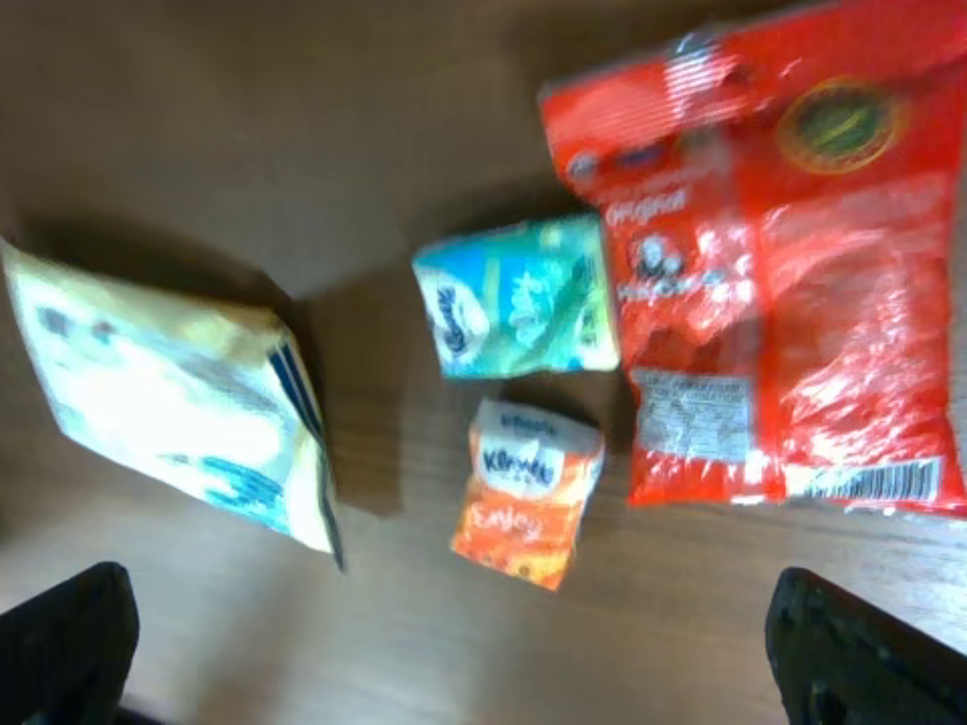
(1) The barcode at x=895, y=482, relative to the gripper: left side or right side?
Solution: right
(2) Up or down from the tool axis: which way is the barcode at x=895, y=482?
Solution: down
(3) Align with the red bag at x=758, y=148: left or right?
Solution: right
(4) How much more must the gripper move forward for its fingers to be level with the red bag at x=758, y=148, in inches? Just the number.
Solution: 4.8
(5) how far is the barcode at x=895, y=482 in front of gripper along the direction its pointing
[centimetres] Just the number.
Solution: 10.0
